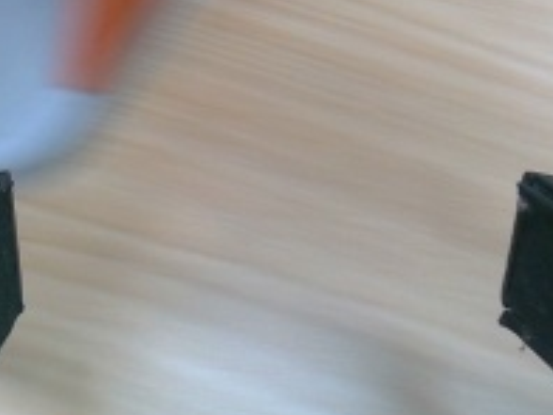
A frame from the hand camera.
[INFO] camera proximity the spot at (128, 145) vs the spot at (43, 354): The spot at (43, 354).
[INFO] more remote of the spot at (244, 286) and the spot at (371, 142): The spot at (371, 142).
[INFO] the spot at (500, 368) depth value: 5.3 inches.
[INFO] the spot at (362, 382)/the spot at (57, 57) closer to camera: The spot at (362, 382).
